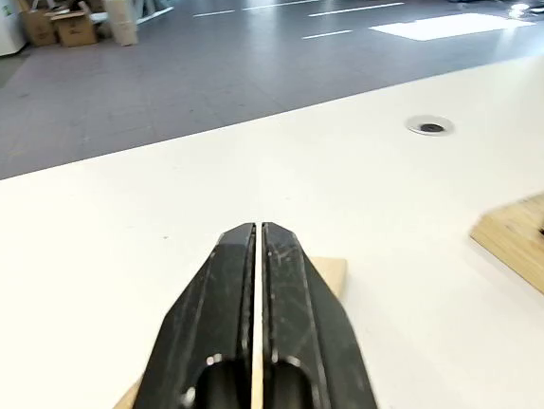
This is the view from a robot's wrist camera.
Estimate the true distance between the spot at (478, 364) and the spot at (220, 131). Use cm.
36.6 cm
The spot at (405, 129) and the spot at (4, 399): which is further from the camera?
The spot at (405, 129)
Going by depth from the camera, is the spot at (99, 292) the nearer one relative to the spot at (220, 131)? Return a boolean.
True
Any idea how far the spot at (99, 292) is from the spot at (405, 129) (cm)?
38.9 cm
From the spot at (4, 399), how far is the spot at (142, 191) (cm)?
20.2 cm
